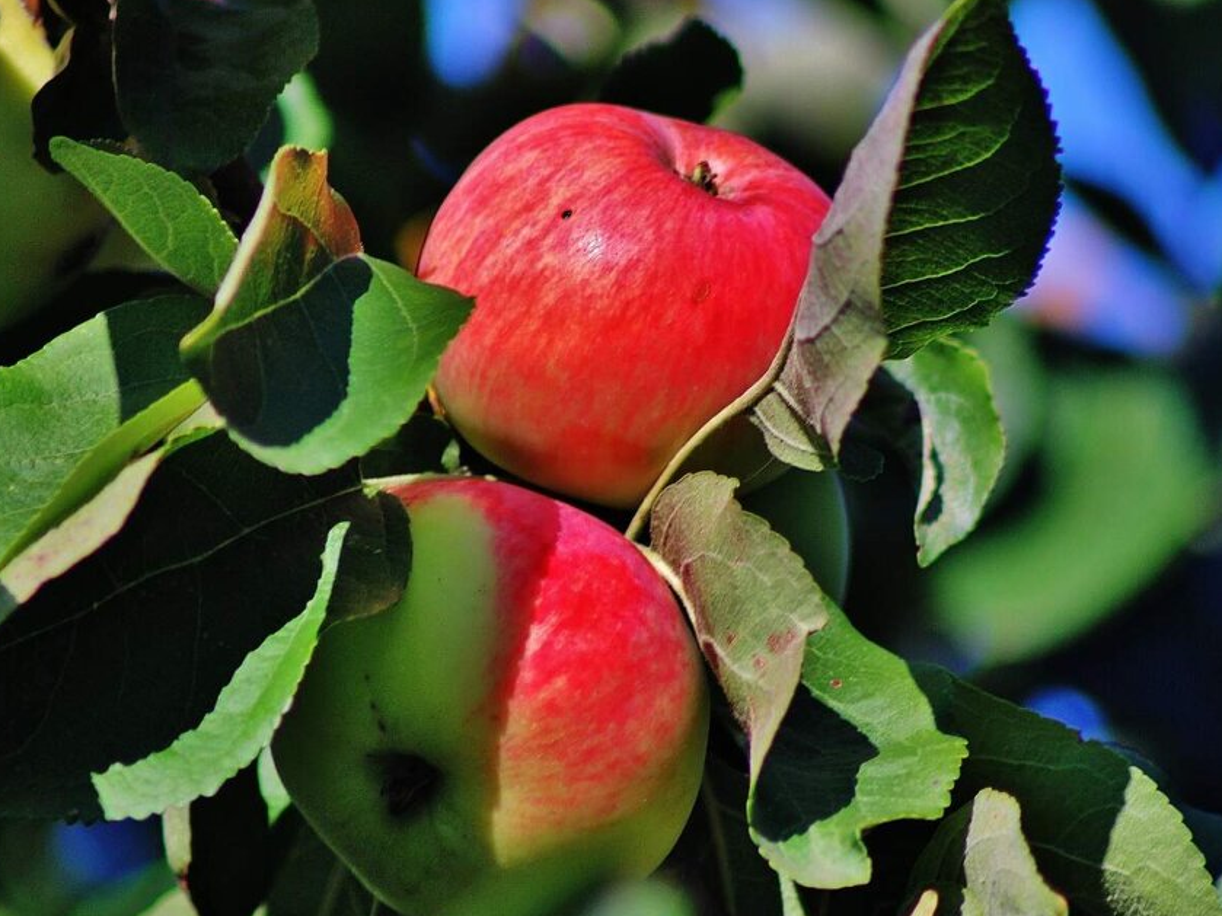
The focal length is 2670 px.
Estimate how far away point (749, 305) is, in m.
0.466
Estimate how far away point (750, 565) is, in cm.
43.3
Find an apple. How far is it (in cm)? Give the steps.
Location: (500, 708)
Edges: (364, 880), (629, 545)
Span in the image = √((629 - 364)² + (880 - 545)²) = 427 px
Physical span ≈ 7.0 cm
Depth = focal length × physical span / span in the image = 2670 × 7.0 / 427 = 43.8 cm
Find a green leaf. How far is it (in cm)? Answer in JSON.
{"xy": [142, 651], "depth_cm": 42.1}
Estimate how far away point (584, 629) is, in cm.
43.8
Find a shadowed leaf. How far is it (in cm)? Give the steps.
Location: (740, 599)
Edges: (694, 474), (761, 769)
Span in the image = √((761 - 694)² + (769 - 474)²) = 303 px
Physical span ≈ 5.0 cm
Depth = focal length × physical span / span in the image = 2670 × 5.0 / 303 = 44.1 cm
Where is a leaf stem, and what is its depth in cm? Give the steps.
Location: (710, 430)
Edges: (622, 533), (797, 325)
Span in the image = √((797 - 622)² + (533 - 325)²) = 272 px
Physical span ≈ 4.6 cm
Depth = focal length × physical span / span in the image = 2670 × 4.6 / 272 = 45.2 cm
